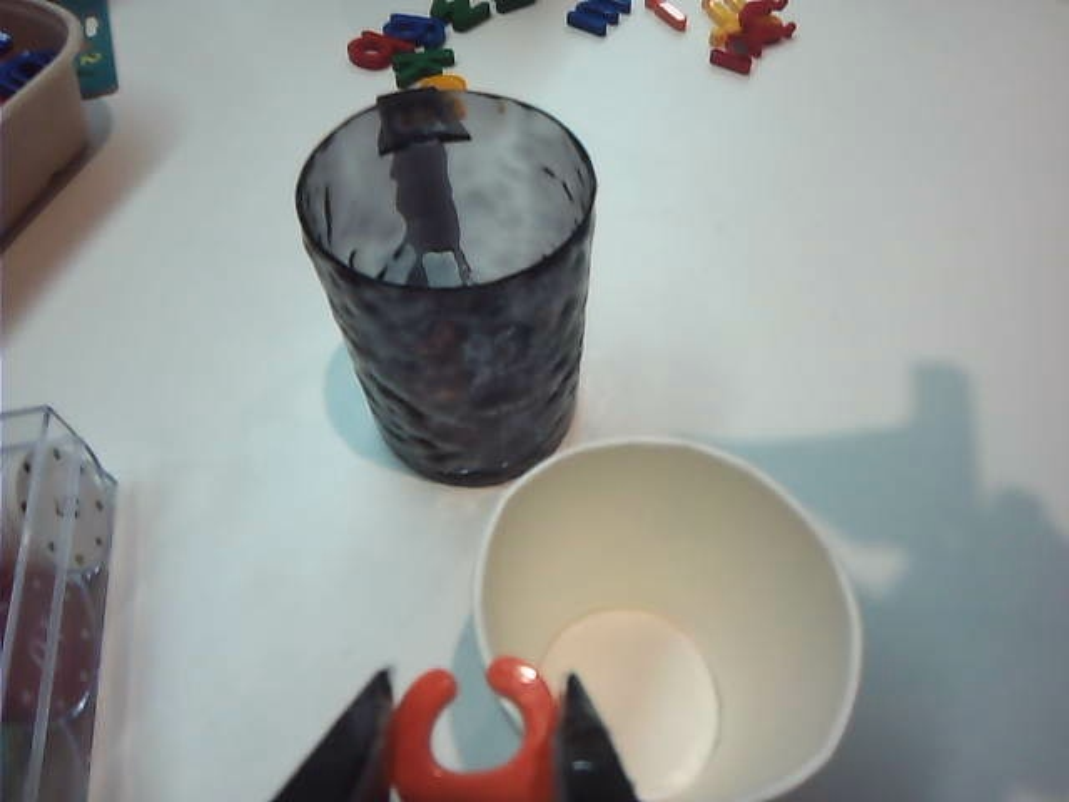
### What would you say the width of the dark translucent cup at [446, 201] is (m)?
It measures about 0.069 m.

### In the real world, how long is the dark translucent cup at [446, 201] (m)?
0.118 m.

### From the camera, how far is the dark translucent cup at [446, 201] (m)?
Depth: 0.247 m.

